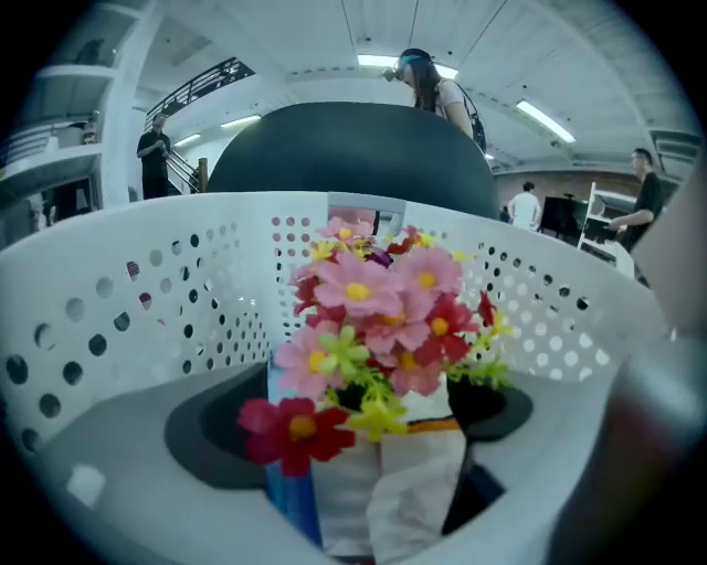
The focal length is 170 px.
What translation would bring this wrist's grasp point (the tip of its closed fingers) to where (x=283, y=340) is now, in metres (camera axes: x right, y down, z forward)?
(-0.114, 0.028, 0.104)

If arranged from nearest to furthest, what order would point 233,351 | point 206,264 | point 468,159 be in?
point 206,264 < point 233,351 < point 468,159

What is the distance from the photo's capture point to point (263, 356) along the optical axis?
7.32 inches

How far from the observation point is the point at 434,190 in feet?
0.615

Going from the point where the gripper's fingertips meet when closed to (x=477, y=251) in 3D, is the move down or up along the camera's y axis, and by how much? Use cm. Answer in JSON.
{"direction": "up", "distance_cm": 8.6}

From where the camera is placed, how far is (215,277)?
0.114 m

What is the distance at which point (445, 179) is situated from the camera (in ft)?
0.605

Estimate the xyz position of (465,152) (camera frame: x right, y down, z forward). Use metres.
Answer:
(0.153, -0.188, 0.180)

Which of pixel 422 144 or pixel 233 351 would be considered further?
pixel 422 144

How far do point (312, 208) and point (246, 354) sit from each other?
0.171 m

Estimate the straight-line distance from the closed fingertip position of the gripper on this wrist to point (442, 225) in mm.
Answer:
156

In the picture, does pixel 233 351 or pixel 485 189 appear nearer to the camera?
pixel 233 351

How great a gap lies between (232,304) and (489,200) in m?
0.326

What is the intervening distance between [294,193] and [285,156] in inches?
4.44

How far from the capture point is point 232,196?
12.0 centimetres

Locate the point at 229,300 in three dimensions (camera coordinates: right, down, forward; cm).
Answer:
(-12.1, 1.7, 13.2)

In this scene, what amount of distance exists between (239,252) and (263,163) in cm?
15.4

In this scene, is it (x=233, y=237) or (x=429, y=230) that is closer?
(x=233, y=237)

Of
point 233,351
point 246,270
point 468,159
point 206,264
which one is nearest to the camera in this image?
point 206,264

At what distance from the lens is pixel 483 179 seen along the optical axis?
0.177 metres

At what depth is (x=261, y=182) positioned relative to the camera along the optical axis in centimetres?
19.7

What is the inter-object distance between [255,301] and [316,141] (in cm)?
23.4

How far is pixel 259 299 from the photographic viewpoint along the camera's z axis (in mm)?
180

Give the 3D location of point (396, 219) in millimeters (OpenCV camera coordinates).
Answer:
(39, -68, 168)

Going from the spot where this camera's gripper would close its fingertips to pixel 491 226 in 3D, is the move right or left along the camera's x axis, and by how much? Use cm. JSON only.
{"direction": "right", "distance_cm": 11.8}

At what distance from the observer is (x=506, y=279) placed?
0.113m

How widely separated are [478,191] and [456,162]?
0.051 metres
